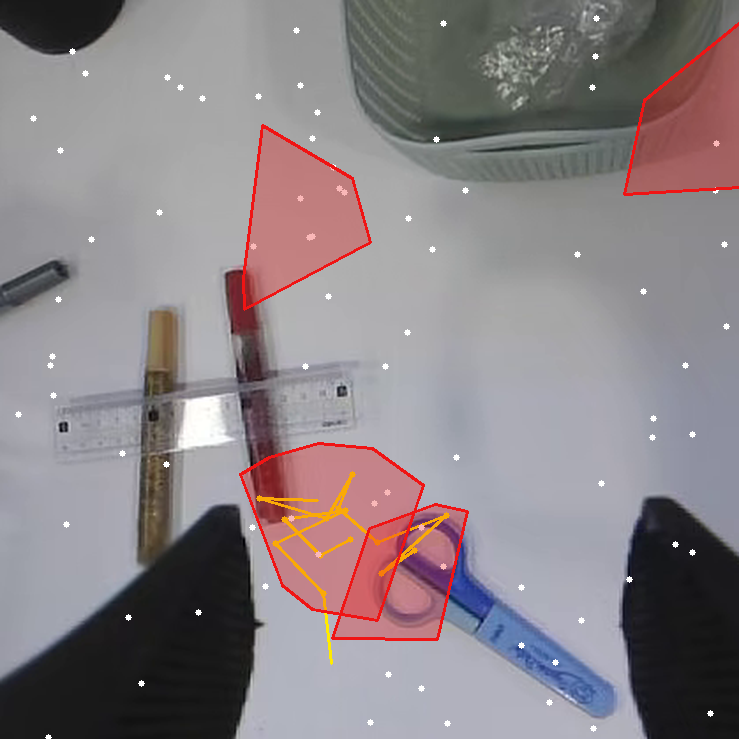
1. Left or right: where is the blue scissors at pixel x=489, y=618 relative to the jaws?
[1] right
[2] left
[1]
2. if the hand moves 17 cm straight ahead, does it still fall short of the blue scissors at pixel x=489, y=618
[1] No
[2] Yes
[2]
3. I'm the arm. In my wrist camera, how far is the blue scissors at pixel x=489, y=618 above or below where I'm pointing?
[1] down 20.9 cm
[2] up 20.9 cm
[1]
